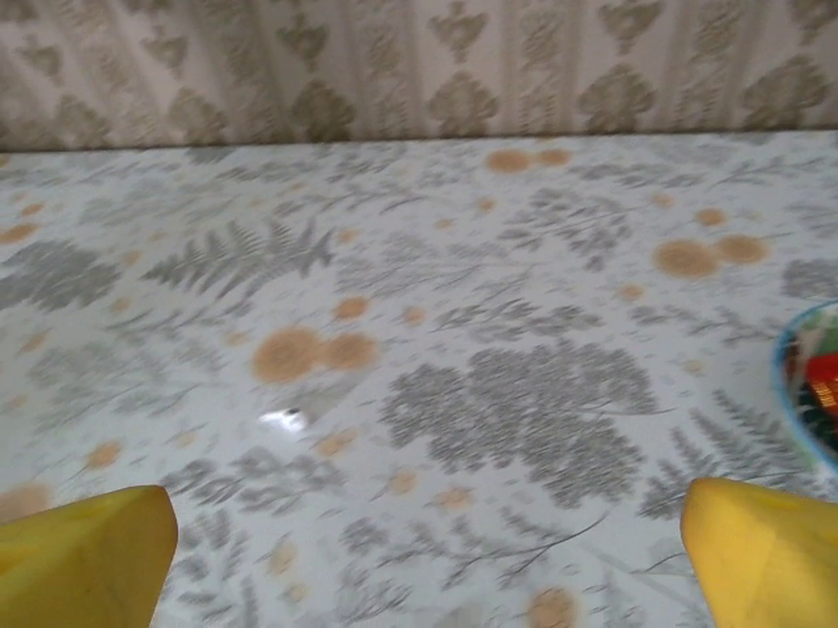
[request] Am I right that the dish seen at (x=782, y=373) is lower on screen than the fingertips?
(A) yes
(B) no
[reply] B
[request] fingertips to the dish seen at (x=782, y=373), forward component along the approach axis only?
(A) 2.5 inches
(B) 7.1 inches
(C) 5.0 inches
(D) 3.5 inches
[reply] C
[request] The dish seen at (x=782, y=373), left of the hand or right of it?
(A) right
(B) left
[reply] A
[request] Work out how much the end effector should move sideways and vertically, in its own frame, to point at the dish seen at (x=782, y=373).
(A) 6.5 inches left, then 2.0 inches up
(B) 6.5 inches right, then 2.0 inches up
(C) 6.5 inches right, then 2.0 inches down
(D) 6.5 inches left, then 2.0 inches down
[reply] C
